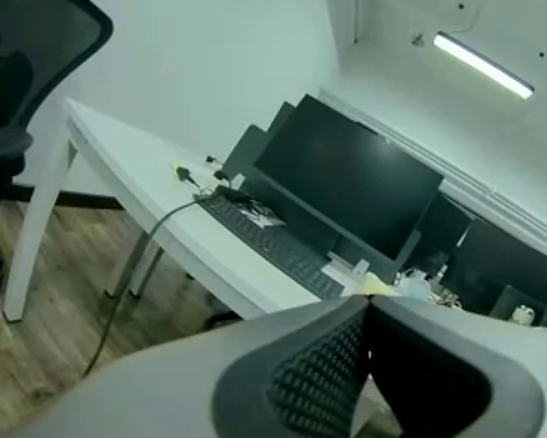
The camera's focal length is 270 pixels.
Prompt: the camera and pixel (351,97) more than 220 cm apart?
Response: Yes.

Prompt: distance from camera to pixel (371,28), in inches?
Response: 122.6 in.

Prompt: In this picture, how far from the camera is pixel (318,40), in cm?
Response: 266.3 cm.

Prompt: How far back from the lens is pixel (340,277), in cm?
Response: 81.1 cm.

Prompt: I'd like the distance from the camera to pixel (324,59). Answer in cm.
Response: 301.7 cm.

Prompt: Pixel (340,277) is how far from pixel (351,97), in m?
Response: 3.282 m.

